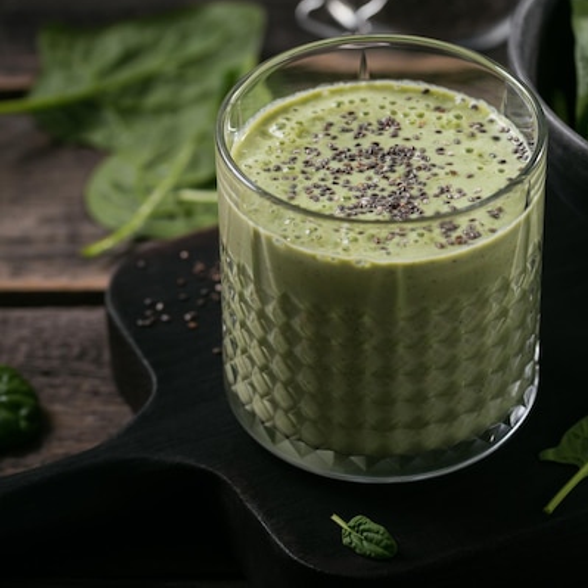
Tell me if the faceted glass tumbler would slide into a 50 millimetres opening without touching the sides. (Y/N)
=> N.
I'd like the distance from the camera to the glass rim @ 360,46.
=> I'd say 563 millimetres.
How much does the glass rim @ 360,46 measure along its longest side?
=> Best guess, 83 millimetres.
